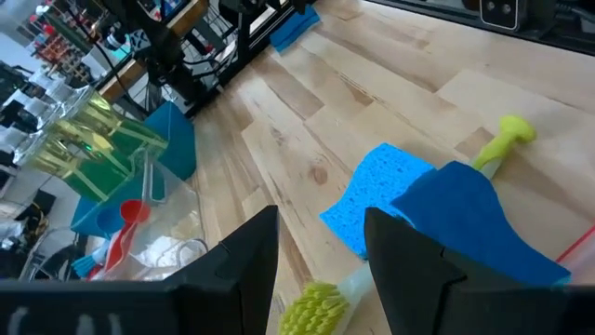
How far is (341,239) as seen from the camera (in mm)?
283

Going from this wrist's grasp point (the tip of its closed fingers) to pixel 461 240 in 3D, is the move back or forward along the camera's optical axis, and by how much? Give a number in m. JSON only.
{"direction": "forward", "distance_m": 0.094}

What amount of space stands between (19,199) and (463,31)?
217.11 inches

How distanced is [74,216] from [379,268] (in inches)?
26.20

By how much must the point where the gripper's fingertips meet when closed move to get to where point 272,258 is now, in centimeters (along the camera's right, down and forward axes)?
(-1.8, 0.7, -1.9)

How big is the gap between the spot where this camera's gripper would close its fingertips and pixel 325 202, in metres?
0.227

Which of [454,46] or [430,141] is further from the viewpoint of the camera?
[454,46]

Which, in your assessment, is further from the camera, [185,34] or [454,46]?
[185,34]

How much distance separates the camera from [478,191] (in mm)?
214

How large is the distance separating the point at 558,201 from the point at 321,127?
0.264m

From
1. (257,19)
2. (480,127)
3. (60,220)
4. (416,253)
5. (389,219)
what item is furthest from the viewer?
(60,220)

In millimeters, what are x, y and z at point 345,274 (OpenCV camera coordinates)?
(42, 96, 276)

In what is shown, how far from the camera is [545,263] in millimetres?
170

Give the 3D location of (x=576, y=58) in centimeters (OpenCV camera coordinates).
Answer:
(24.7, -10.0, 26.6)

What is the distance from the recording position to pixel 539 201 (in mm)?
223

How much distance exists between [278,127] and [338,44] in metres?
0.181

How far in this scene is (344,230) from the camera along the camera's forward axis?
0.283 metres

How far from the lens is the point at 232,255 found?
68 mm

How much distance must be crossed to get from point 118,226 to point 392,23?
462mm

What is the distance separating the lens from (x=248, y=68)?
0.661 metres

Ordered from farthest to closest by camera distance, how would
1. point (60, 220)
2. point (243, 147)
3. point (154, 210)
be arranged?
point (60, 220) > point (243, 147) > point (154, 210)

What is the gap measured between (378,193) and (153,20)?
0.559 metres

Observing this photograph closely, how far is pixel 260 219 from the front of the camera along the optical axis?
0.093 metres

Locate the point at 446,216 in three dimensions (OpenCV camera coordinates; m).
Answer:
(0.107, 0.033, 0.219)

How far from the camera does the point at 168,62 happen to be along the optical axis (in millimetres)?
612

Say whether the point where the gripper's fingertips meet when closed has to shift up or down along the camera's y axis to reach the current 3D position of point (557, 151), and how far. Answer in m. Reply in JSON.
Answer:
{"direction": "up", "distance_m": 0.034}

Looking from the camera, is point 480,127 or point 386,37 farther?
point 386,37
